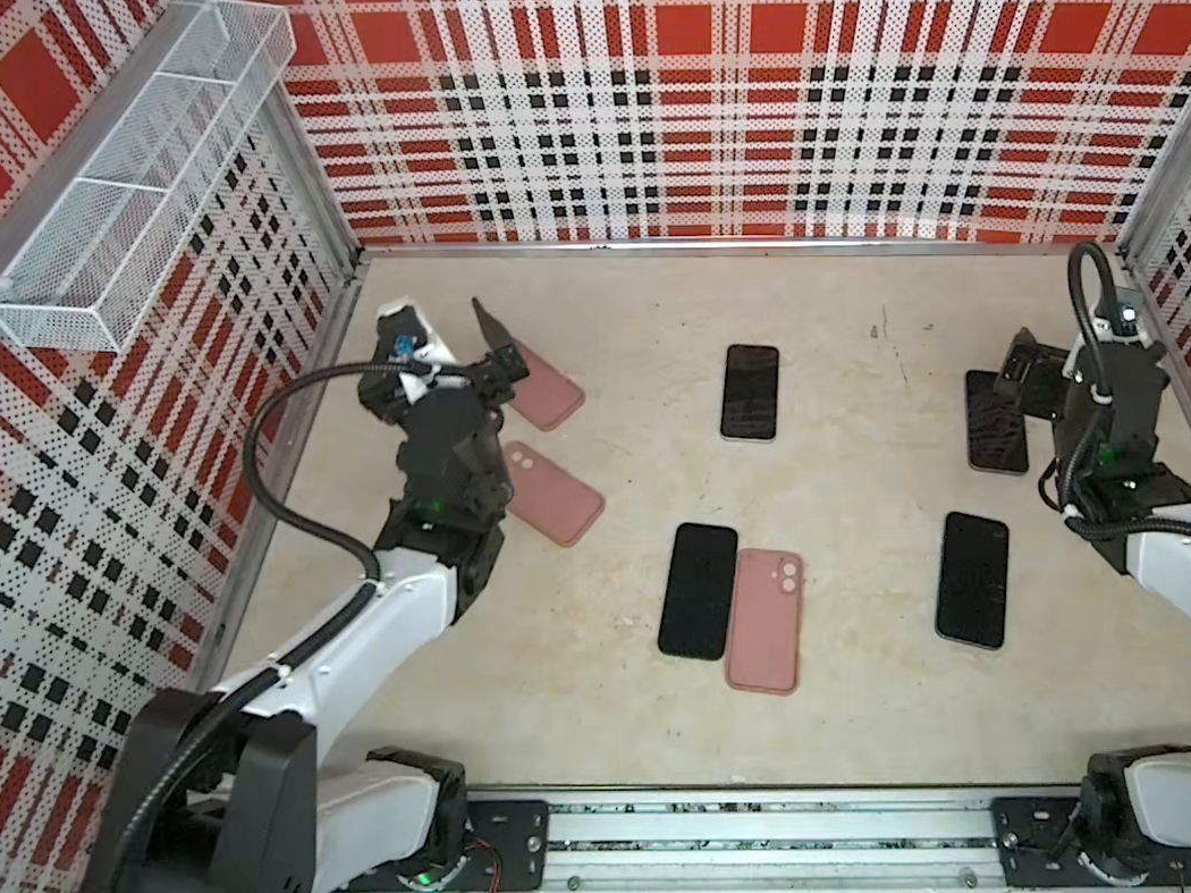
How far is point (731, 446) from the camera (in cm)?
103.0
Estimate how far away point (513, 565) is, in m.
0.93
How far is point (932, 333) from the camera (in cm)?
113.8
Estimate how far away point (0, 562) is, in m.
0.67
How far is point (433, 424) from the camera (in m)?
0.61
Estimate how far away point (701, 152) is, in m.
1.17
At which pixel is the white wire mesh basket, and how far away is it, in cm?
(102, 255), 71.1 cm
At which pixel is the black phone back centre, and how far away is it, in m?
(750, 376), 1.069 m
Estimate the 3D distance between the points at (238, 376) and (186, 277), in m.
0.15
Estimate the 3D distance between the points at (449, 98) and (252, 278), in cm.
33.5
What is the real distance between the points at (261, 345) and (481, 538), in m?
0.58
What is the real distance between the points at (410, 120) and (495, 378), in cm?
53.1
